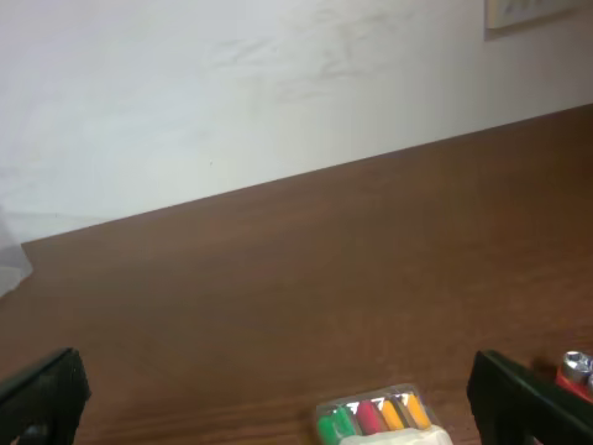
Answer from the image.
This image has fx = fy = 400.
The actual distance between the marker pack seen at x=382, y=418 and point x=136, y=339 is close to 246 mm.
The estimated depth of the marker pack seen at x=382, y=418 from the camera is 237 mm.
Straight-line distance, point x=521, y=325 to point x=393, y=184: 274 mm.
In the depth comparison of point x=136, y=339 and point x=521, y=325, the closer one is point x=521, y=325.
Along the camera's viewing axis, point x=195, y=151 is 598 mm out.
